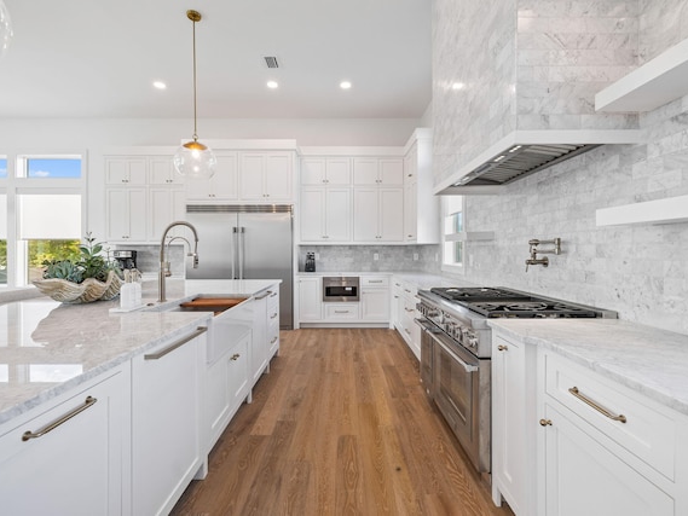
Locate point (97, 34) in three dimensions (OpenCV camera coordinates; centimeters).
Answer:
(-253, -229, 345)

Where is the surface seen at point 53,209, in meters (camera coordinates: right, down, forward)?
(-4.82, -0.80, 5.60)

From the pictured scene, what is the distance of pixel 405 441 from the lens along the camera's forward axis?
2.11 m

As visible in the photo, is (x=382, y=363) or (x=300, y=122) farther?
(x=300, y=122)

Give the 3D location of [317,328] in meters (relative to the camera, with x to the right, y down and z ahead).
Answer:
(-0.40, 1.07, 5.13)

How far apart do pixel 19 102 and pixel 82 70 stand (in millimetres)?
1783

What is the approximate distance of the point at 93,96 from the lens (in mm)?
4821

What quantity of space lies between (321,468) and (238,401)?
79 cm

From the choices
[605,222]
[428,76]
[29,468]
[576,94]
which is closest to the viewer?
[29,468]

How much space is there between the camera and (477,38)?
197 cm

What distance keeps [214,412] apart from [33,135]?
253 inches

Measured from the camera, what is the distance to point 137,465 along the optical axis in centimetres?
114

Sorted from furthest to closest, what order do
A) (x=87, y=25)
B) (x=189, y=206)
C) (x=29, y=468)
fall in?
(x=189, y=206)
(x=87, y=25)
(x=29, y=468)

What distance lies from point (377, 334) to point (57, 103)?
5867 mm

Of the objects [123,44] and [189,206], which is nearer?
[123,44]

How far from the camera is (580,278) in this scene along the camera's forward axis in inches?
72.6

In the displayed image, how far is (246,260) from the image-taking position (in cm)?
498

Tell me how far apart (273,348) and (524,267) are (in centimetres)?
250

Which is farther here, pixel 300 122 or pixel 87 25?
pixel 300 122

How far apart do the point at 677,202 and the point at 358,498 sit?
1.74 meters

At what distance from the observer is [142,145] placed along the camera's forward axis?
5609 mm

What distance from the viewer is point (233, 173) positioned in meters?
5.08

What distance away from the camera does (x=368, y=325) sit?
5.15 m
